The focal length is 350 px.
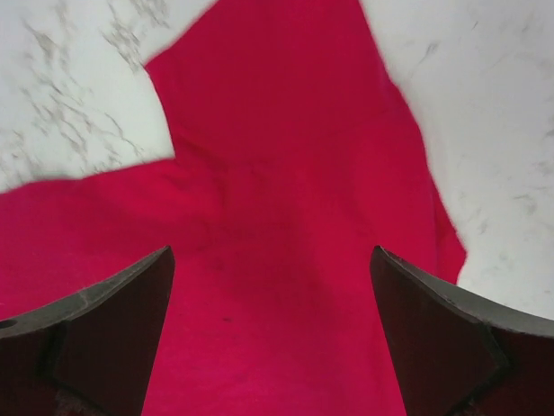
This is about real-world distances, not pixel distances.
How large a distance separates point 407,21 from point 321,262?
9.01 inches

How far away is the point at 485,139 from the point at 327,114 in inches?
5.49

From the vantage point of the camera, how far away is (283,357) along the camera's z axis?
0.335 metres

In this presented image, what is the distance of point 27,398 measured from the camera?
6.3cm

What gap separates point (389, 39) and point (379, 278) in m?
0.255

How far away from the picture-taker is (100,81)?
344 millimetres

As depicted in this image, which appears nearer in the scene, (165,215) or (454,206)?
(454,206)

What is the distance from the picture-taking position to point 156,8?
33.3 centimetres

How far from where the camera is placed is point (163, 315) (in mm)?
136

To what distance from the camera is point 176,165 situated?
0.339 meters

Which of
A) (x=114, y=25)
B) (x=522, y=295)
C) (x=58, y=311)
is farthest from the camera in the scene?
(x=114, y=25)

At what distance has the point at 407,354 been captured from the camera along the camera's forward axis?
0.111 m

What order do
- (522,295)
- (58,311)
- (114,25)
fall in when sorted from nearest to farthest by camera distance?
1. (58,311)
2. (522,295)
3. (114,25)

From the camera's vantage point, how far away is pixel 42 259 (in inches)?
14.17

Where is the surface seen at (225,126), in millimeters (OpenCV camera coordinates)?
(-49, -77, 331)

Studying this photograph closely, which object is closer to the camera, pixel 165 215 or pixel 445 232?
pixel 445 232

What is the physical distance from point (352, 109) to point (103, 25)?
0.255m

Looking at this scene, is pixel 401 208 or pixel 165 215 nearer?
pixel 401 208

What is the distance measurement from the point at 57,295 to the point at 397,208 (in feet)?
1.157

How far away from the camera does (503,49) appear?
0.990 ft

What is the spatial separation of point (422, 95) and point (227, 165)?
186 mm

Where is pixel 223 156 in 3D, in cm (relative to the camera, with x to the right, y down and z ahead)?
(-5.1, -4.9, 33.3)

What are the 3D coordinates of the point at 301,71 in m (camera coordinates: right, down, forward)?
(0.023, -0.124, 0.321)
